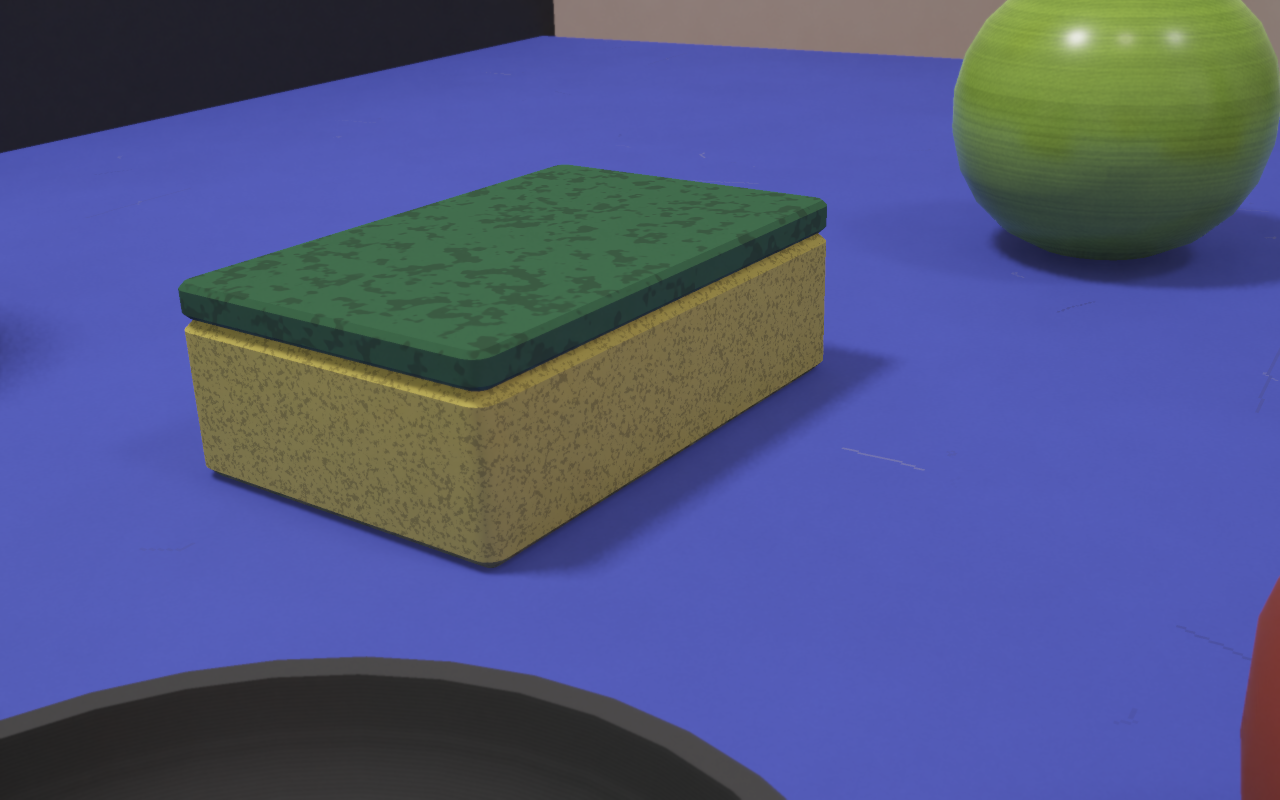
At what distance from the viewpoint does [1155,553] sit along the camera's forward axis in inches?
7.85

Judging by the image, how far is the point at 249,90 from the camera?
588 millimetres

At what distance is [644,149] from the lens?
472 mm

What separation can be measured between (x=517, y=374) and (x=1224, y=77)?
18.8 centimetres

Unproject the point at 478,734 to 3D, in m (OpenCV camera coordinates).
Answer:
(-0.015, 0.030, 0.125)

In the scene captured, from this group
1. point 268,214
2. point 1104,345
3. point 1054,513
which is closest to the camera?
point 1054,513

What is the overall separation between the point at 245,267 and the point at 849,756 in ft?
0.424

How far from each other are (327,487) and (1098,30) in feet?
0.638

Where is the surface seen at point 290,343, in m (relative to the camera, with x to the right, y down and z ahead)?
(-0.053, -0.009, 0.208)

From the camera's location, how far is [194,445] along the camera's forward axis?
9.64 inches

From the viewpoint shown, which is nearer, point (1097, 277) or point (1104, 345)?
point (1104, 345)

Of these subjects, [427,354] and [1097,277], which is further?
[1097,277]

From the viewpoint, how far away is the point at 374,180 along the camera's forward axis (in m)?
0.438

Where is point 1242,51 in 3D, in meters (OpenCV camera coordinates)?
(0.131, -0.076, 0.299)

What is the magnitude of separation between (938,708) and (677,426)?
78mm

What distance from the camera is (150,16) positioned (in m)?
0.539

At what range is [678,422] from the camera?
0.230 metres

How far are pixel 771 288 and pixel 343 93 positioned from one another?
0.398 m

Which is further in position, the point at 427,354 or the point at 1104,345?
the point at 1104,345

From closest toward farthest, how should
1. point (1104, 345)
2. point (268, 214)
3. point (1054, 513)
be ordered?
point (1054, 513) → point (1104, 345) → point (268, 214)

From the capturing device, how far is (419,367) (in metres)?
0.192

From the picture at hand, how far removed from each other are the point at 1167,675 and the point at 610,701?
8.4cm

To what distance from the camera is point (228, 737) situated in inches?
4.96
